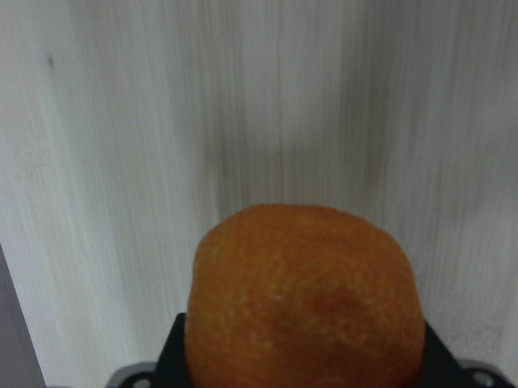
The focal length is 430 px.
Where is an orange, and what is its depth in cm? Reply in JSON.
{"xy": [303, 307], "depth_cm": 11.6}
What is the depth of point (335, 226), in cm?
14.0
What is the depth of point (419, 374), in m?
0.119
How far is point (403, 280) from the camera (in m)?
0.133
